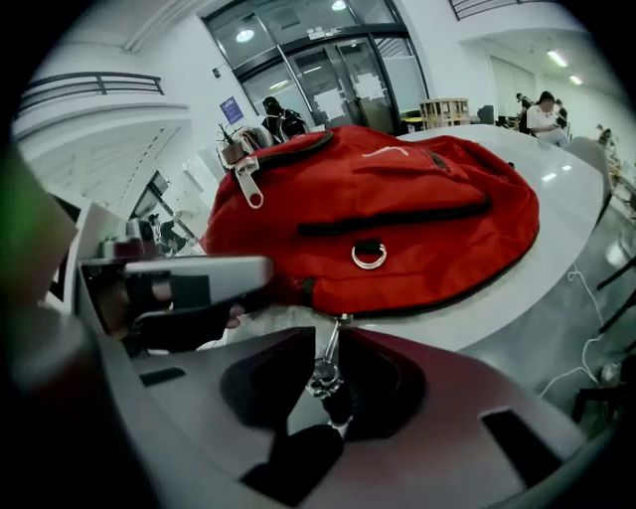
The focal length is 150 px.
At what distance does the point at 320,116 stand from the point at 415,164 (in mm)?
3283

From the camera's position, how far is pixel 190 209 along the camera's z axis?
235.2cm

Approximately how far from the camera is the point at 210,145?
6.589ft

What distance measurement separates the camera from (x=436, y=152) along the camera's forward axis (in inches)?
8.55

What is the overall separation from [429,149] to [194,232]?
12.843ft

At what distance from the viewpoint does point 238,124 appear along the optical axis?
189.2 centimetres

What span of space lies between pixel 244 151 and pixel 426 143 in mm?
2564

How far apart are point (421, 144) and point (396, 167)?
238 millimetres

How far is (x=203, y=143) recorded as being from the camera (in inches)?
76.87

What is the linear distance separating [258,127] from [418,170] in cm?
287.0

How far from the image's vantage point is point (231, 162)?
1879mm

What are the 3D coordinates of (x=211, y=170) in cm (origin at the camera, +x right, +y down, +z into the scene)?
(-200.0, -148.5, 209.8)

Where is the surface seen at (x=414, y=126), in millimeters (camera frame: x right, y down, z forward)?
(1813, -2534, 2173)

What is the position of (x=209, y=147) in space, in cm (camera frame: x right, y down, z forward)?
(-211.7, -196.7, 202.6)

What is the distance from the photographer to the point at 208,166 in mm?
2048

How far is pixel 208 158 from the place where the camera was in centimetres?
205.6

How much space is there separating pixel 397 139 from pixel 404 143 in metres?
0.016

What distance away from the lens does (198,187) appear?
2217 millimetres
